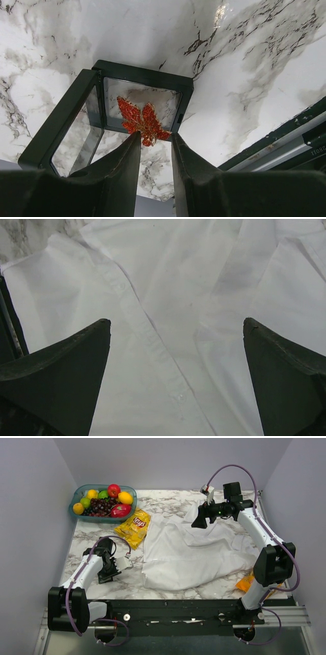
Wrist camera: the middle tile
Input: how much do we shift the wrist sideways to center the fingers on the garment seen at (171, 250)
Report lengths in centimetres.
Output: Should be 1.3 centimetres to the left.
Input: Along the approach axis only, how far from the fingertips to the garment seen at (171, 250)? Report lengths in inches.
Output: About 7.6 inches.
